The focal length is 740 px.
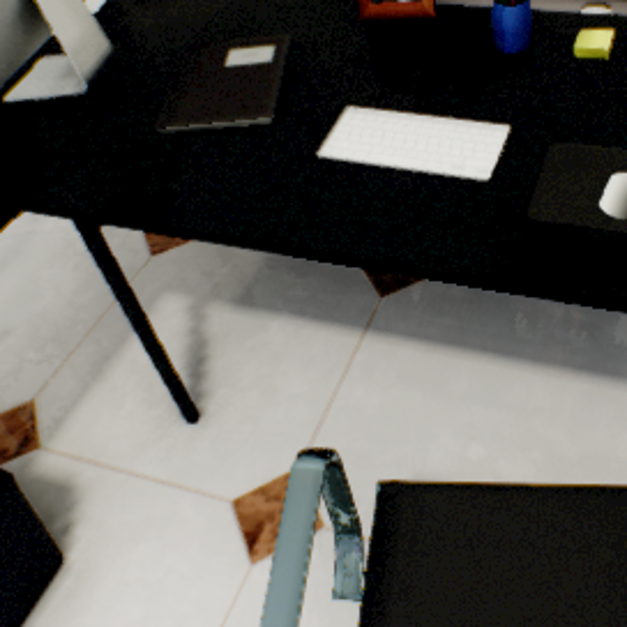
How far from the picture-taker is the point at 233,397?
193cm

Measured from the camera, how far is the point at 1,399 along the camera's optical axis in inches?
82.7

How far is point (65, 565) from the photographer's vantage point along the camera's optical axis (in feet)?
5.71

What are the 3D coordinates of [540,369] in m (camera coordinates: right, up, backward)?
(0.56, -0.14, -1.77)

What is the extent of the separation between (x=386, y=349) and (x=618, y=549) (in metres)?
0.97

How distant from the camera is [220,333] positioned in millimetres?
2087

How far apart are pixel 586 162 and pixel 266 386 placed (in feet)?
3.50

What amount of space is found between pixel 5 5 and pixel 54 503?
1.08 m

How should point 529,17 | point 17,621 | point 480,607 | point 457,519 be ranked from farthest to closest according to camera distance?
point 17,621, point 529,17, point 457,519, point 480,607

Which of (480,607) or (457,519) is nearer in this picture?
(480,607)

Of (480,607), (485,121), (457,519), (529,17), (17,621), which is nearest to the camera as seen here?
(480,607)

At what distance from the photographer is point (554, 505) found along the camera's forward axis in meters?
1.08

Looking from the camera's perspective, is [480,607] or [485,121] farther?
[485,121]

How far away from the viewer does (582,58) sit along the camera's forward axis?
1318mm

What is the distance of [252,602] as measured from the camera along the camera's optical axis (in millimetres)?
1585

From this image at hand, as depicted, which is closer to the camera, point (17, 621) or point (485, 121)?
point (485, 121)

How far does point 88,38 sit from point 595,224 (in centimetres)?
111

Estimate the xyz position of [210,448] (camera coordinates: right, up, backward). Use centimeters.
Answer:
(-22, -30, -185)

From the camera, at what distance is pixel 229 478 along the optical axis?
5.85 ft

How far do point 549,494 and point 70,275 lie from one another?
1.71 metres

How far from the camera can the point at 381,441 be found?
1.75 m

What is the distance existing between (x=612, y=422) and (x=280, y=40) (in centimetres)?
112

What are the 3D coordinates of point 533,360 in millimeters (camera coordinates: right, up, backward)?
(553, -115, -1792)
